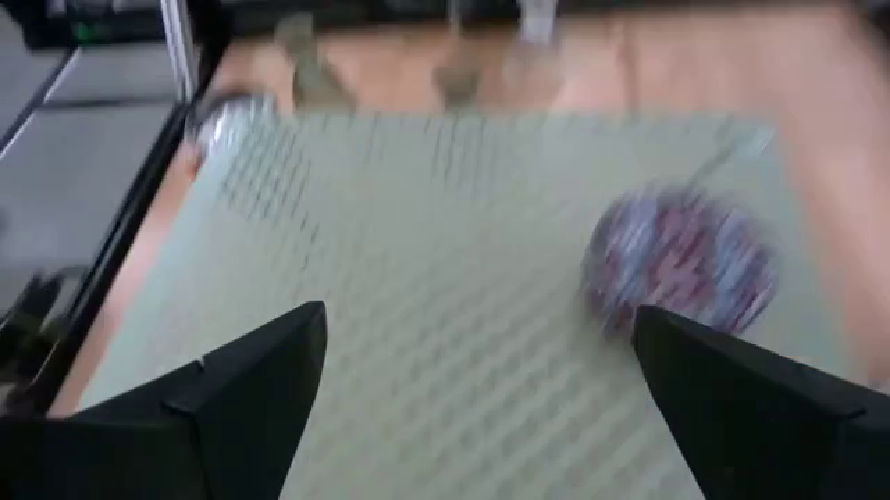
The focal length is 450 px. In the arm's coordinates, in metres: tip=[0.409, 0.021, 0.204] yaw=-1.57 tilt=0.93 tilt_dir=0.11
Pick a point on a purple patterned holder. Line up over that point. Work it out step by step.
Purple patterned holder: at (677, 257)
Spot straight below the gripper: (499, 406)
Error right in the picture ≈ 0.067 m
Error up in the picture ≈ 0.042 m
Picture right, in the arm's axes = (cos(yaw), sin(yaw)) = (cos(-1.57), sin(-1.57)) = (0.001, -1.000)
Picture up, in the arm's axes = (-sin(yaw), cos(yaw)) = (1.000, 0.001)
Move = error right * picture right + error up * picture up = 0.067 * (0.001, -1.000) + 0.042 * (1.000, 0.001) = (0.042, -0.067) m
New position = tip + move = (0.409, 0.021) + (0.042, -0.067) = (0.451, -0.046) m
Distance to move = sqrt(0.042^2 + (-0.067)^2) = 0.079 m
Lined up to begin with (within 0.02 m)? 0.079 >= 0.02, so no
